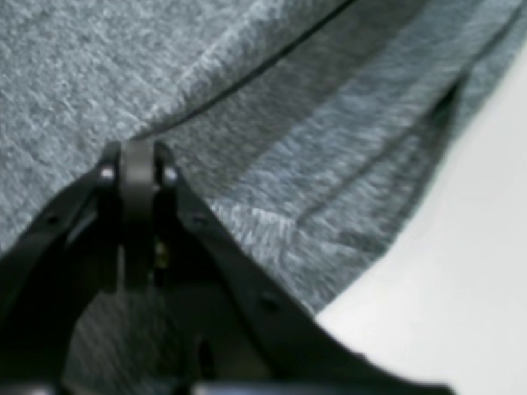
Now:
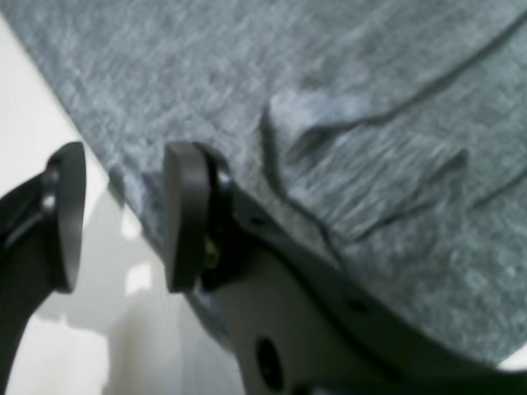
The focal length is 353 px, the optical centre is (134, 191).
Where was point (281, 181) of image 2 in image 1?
hidden
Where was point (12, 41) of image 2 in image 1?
out of view
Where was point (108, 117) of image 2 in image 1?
out of view
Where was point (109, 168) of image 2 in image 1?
out of view
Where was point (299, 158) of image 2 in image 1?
hidden
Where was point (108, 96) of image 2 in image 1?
out of view
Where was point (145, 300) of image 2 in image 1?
out of view
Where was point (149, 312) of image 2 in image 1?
out of view
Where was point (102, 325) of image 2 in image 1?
out of view
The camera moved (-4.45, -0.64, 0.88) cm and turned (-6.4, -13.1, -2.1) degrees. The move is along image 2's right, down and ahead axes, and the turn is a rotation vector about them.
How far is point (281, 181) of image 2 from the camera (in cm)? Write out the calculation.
Match in image 1: hidden, so can't triangulate
Depth by eye ≈ 14.4 cm
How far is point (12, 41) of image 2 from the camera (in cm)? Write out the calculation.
Match in image 1: out of view, so can't triangulate
Depth by eye ≈ 23.3 cm
